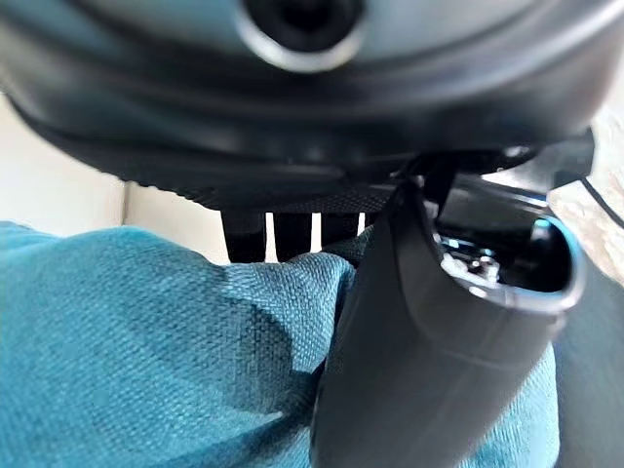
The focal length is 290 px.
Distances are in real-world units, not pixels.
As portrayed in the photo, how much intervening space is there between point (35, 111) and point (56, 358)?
72 mm

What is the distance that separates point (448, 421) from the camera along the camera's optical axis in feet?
0.28

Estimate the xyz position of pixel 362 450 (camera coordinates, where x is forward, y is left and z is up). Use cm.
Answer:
(9.2, -1.1, -6.4)

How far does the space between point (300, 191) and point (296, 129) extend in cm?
2.7

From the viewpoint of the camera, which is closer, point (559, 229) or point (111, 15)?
point (111, 15)

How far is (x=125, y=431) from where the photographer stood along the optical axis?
0.08m

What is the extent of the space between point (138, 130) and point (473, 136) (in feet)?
0.24

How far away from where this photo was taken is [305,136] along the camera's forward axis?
0.07 m

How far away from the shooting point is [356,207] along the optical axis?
0.333ft

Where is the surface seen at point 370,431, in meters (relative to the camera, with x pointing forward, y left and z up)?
(0.091, -0.014, -0.057)

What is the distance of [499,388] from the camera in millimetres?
82

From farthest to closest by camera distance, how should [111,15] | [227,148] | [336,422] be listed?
1. [336,422]
2. [227,148]
3. [111,15]

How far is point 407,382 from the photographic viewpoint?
0.277 feet

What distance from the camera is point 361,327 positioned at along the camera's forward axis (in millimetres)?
92

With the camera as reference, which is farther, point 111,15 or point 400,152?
point 400,152

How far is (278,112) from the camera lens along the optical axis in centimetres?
6.1

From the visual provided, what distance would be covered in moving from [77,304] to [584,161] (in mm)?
156

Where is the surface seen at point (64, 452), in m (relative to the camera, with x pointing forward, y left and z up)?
(0.081, 0.073, -0.058)

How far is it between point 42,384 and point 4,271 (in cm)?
5.6

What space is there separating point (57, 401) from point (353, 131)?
0.11 meters

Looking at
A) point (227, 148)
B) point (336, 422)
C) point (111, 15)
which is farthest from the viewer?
point (336, 422)

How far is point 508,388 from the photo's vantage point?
0.276 feet
